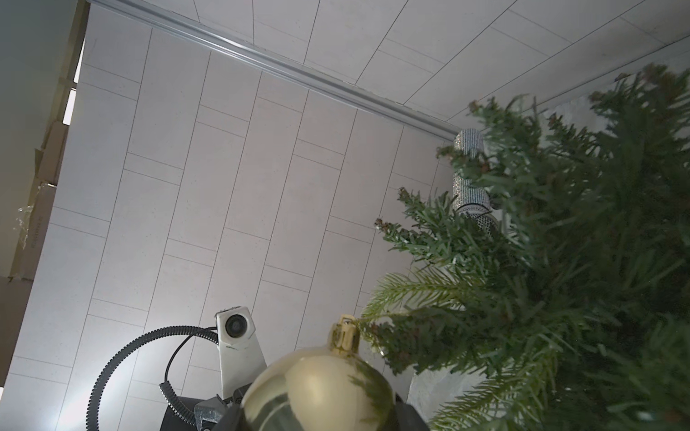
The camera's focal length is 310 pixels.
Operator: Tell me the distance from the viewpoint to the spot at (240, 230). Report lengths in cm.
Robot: 73.0 cm
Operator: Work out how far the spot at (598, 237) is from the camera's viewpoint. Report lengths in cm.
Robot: 13.4 cm
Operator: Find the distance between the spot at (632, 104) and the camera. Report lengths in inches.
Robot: 6.0 in
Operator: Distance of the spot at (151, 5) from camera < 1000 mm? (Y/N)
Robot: Y
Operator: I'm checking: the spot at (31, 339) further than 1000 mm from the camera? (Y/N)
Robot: N
